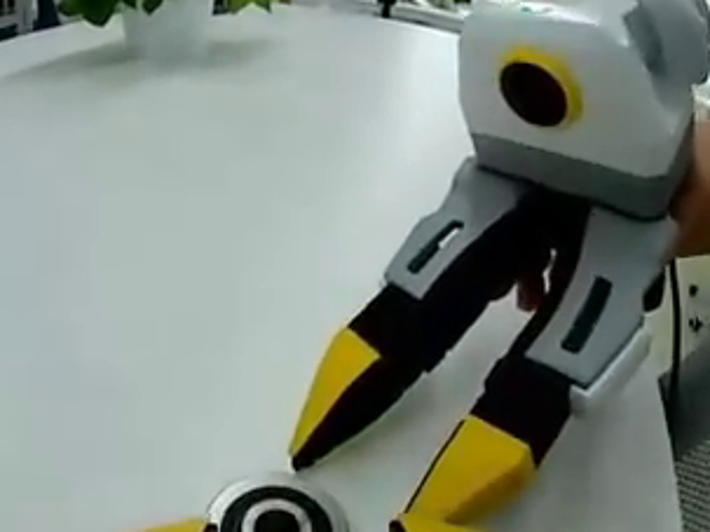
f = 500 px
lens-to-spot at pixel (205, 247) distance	0.263 m
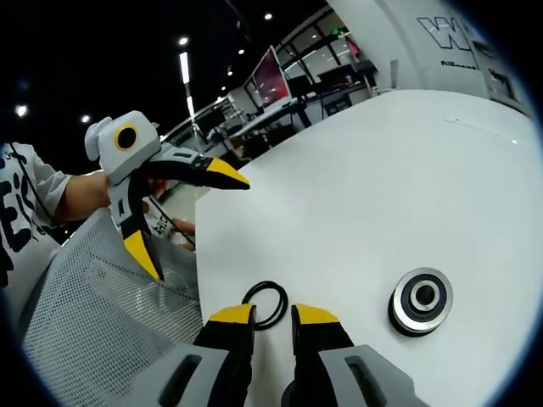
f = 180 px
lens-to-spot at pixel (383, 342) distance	0.075 m
